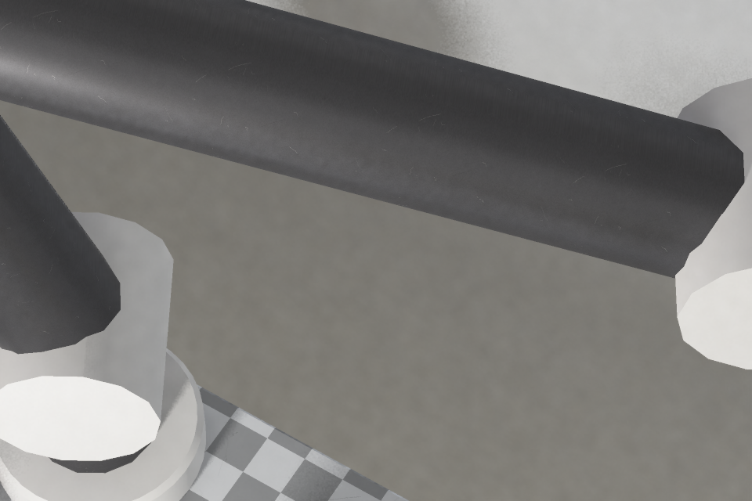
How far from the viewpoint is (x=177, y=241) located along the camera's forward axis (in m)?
2.33

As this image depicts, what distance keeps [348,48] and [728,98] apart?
205 mm

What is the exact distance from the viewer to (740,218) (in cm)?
128.3

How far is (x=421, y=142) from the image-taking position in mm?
1268

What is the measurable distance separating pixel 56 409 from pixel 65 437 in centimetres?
3.5

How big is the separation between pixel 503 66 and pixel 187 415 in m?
0.36

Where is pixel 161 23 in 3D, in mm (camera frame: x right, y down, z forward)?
(-105, -112, 1250)

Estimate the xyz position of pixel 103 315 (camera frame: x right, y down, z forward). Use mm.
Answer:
(-162, 39, 1508)

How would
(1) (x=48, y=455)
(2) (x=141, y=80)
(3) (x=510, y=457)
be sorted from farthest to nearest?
(3) (x=510, y=457)
(1) (x=48, y=455)
(2) (x=141, y=80)

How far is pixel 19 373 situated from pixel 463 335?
721 mm

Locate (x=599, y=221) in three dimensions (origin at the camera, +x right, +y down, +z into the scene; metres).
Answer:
(0.113, -0.014, 1.289)

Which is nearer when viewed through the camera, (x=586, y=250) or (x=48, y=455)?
(x=586, y=250)

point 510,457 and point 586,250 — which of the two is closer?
point 586,250

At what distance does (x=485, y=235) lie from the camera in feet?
6.62

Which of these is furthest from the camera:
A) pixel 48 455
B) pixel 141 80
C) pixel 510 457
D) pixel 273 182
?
pixel 510 457

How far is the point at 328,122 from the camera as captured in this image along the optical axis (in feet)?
4.14

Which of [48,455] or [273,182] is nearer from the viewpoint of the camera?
[48,455]

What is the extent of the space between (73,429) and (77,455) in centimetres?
3.3

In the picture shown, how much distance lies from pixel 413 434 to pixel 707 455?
1.188ft

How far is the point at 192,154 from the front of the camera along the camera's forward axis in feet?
7.17

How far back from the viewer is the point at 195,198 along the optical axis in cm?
224.4

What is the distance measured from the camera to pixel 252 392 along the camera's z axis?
248.8cm

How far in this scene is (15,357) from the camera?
150.7 centimetres
